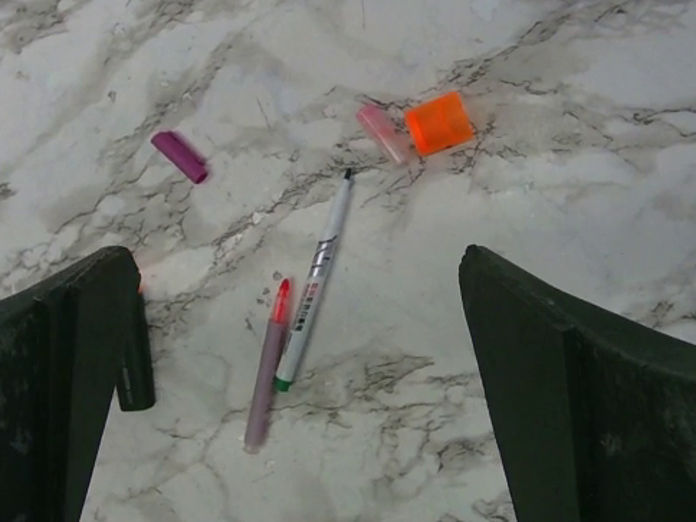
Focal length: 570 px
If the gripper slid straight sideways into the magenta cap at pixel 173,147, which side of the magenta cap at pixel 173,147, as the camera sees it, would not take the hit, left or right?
left
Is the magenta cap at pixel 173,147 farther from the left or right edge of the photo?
right
